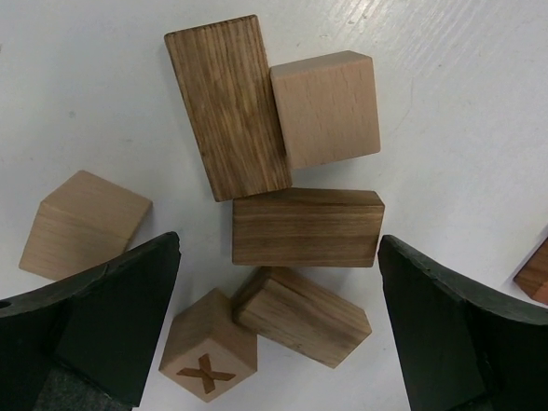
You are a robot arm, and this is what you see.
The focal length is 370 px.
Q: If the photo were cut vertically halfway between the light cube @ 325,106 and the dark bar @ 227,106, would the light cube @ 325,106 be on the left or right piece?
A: Right
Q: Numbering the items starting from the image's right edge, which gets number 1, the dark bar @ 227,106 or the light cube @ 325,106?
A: The light cube
